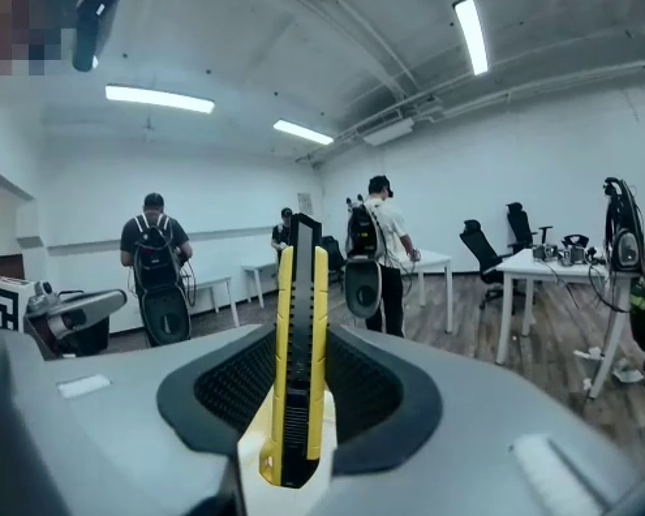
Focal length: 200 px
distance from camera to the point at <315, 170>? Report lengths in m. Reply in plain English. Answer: Somewhere near 4.37 m.
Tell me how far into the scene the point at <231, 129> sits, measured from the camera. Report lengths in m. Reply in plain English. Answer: It's 2.58 m away.
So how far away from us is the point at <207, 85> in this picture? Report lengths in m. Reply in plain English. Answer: Roughly 1.61 m.
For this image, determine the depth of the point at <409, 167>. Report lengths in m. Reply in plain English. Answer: 3.04 m from the camera.
